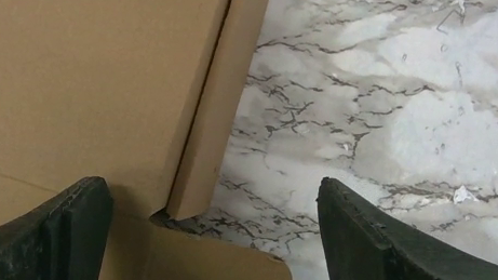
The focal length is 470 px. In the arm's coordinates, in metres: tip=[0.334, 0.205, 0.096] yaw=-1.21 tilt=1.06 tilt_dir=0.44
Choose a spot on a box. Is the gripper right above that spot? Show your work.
Box: at (17, 8)
Spot straight below the gripper: (242, 197)
Error right in the picture ≈ -0.079 m
Error up in the picture ≈ 0.071 m
Picture right, in the arm's axes = (cos(yaw), sin(yaw)) = (cos(-1.21), sin(-1.21)) = (0.353, -0.936)
Picture up, in the arm's axes = (-sin(yaw), cos(yaw)) = (0.936, 0.353)
Move = error right × picture right + error up × picture up = -0.079 × (0.353, -0.936) + 0.071 × (0.936, 0.353) = (0.039, 0.099) m
Target = tip + move = (0.334, 0.205) + (0.039, 0.099) = (0.373, 0.304) m
Distance to move = √(0.039² + 0.099²) = 0.106 m
Lined up (within 0.02 m)? 0.106 ≥ 0.02, so no
